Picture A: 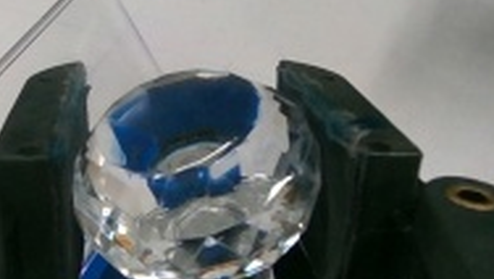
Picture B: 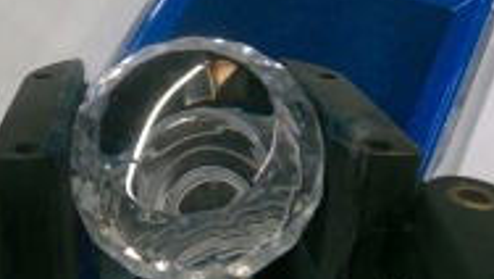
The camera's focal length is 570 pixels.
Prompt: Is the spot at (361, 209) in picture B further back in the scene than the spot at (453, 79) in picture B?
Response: No.

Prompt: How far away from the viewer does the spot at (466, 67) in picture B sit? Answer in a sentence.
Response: The distance from the camera to the spot at (466, 67) in picture B is 15.3 centimeters.

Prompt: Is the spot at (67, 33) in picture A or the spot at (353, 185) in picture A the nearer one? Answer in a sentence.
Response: Of the spot at (67, 33) in picture A and the spot at (353, 185) in picture A, the lower depth value goes to the spot at (353, 185) in picture A.

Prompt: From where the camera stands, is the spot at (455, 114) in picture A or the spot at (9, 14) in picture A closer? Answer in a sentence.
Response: The spot at (455, 114) in picture A and the spot at (9, 14) in picture A differ in depth, and the closer of them is the spot at (455, 114) in picture A.

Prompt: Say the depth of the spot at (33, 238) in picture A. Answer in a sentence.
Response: The spot at (33, 238) in picture A appears at a camera distance of 7.9 centimeters.

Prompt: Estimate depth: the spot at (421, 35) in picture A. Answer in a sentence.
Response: From where the picture was taken, the spot at (421, 35) in picture A is about 33.6 centimeters away.

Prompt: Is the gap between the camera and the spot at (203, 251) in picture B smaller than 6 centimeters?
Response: No.

